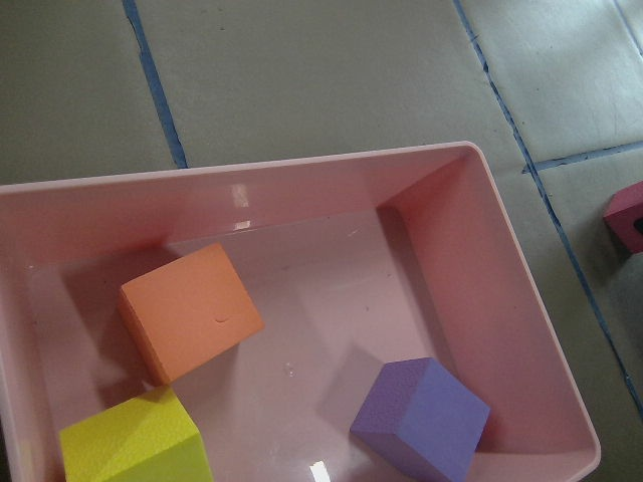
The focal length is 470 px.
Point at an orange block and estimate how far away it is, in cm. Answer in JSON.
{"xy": [188, 310], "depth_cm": 26.8}
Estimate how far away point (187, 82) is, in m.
0.384
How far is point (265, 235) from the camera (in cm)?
36.9
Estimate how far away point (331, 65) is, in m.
0.460
